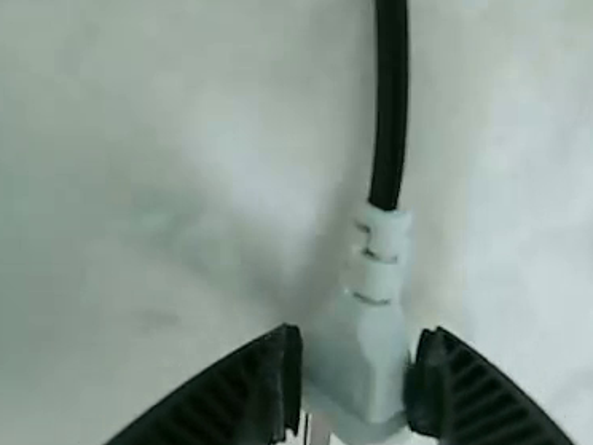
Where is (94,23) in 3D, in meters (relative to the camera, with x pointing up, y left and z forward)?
(0.026, 0.026, 0.098)

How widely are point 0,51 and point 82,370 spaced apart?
6.0 centimetres

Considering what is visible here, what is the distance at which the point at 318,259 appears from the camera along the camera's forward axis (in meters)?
0.117

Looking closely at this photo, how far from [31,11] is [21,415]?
0.081 m

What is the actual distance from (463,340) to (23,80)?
8.0 centimetres

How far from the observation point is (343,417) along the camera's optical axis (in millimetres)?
120

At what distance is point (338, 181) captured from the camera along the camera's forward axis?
0.356ft

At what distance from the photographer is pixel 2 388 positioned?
14.0 cm

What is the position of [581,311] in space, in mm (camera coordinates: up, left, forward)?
(-15, -48, 119)

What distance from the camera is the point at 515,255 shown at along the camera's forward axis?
0.113m

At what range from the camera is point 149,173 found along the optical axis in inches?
4.35

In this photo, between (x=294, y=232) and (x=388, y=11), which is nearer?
(x=388, y=11)

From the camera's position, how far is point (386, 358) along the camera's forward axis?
113 millimetres

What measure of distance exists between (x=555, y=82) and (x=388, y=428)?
0.060 meters

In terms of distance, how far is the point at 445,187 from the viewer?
4.23 inches

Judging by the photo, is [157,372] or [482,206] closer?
[482,206]

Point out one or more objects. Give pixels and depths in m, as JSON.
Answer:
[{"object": "white table", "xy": [16, 123], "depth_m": 0.108}, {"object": "white two-prong plug", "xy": [361, 354], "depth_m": 0.113}]
